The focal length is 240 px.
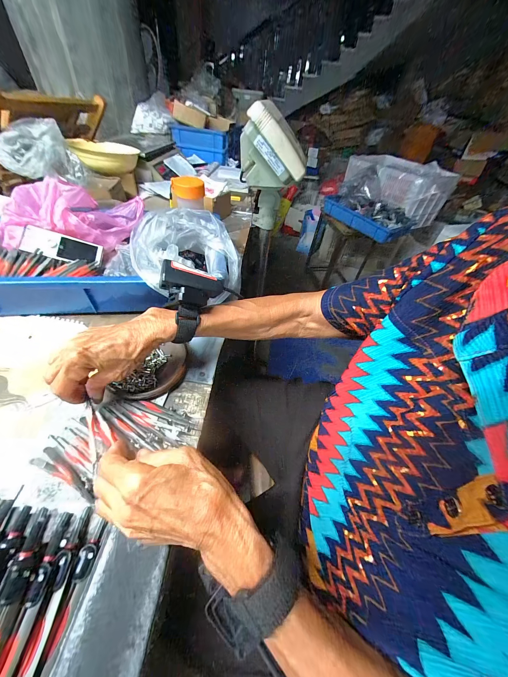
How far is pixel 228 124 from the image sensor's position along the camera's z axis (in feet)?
4.017

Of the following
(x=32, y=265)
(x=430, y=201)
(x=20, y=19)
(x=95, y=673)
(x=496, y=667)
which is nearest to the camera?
(x=496, y=667)

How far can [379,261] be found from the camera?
184.2 cm

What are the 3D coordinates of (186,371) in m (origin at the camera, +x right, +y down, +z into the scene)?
(-0.098, 0.048, 0.343)

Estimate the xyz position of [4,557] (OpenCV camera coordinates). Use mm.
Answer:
(-185, 163, 175)

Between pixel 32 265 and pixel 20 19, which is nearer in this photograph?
pixel 32 265

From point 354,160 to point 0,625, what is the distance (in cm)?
223.8

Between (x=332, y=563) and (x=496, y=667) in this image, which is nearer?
(x=496, y=667)

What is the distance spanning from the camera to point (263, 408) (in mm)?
510

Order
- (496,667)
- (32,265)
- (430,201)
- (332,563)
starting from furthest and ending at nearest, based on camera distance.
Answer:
(430,201) → (32,265) → (332,563) → (496,667)

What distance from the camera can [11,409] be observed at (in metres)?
0.288

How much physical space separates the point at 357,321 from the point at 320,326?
5.6 centimetres

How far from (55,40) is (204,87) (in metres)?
0.963

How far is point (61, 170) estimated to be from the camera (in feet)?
1.966

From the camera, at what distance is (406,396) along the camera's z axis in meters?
0.224

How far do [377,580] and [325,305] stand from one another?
25.2 centimetres

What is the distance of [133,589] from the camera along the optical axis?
0.190 meters

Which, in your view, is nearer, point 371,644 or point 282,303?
point 371,644

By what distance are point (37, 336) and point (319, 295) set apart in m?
0.426

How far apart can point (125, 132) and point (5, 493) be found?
58.12 inches

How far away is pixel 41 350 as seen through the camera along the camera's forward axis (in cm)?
35.0

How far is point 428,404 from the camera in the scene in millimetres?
200

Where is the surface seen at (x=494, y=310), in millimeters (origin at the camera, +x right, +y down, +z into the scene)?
(158, -19, 155)
